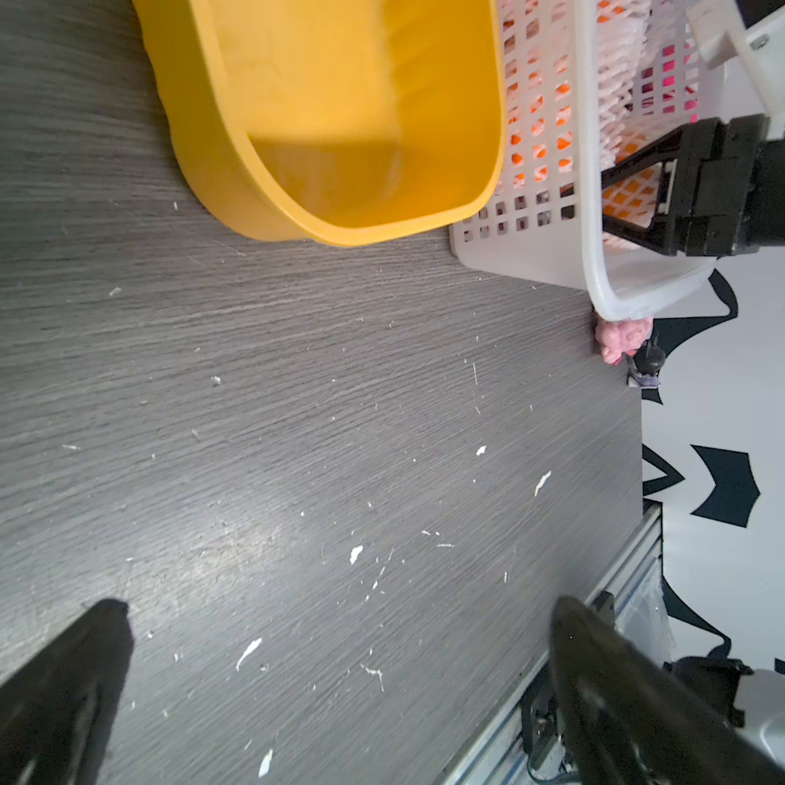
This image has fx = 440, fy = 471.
**Question:** How far away from the viewer does the white basket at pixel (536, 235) sit?
A) 49.6 cm
B) 23.4 cm
C) 34.1 cm
D) 16.1 cm
**Answer:** B

**Question:** After a 13 cm push forward along its pointing axis, is the end effector still shy of the yellow tub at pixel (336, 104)?
A) Yes
B) No
**Answer:** A

**Question:** Measure how far the yellow tub sits above or below the gripper's centerline in the wrist view.
A) 10.3 cm down
B) 10.3 cm up
**Answer:** B

**Question:** In image space from the wrist cam, does the gripper go up or down toward the white basket?
A) down
B) up
**Answer:** B

